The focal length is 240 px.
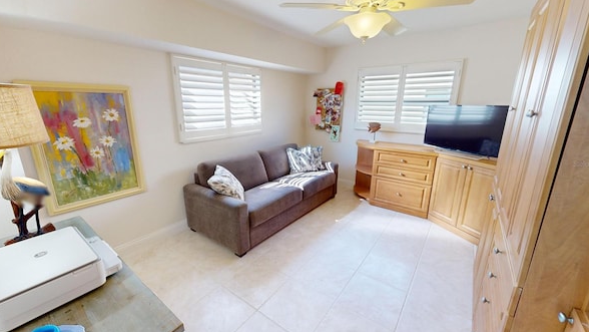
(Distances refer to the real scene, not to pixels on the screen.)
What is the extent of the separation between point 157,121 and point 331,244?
2236 millimetres

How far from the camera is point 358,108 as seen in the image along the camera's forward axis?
397cm

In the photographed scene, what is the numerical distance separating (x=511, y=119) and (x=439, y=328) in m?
1.46

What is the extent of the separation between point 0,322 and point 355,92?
13.6 feet

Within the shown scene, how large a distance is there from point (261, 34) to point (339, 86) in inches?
66.4

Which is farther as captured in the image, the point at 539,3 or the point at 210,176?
the point at 210,176

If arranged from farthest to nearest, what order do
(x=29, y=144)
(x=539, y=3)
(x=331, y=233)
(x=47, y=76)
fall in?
1. (x=331, y=233)
2. (x=47, y=76)
3. (x=539, y=3)
4. (x=29, y=144)

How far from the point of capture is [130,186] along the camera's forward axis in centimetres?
225

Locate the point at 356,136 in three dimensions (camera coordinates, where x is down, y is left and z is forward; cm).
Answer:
(-50, -105, 411)

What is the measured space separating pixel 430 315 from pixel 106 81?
3176 millimetres

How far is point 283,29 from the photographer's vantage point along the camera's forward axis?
9.82ft

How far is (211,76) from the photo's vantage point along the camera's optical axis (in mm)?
2796

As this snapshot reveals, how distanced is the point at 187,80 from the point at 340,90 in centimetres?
246

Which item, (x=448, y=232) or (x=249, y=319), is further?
(x=448, y=232)

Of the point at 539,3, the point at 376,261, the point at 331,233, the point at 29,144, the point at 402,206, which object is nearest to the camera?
the point at 29,144

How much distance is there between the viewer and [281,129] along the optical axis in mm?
4093

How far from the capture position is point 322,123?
4402 millimetres

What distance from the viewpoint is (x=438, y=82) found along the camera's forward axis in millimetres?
3279

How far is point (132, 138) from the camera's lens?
2202 mm

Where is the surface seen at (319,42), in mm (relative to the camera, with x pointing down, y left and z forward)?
(-1910, -371, 3674)

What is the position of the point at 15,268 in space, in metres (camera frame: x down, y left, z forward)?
(0.38, 1.04, 0.85)

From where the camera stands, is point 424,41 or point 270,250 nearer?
point 270,250

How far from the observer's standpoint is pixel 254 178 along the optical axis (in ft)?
10.2
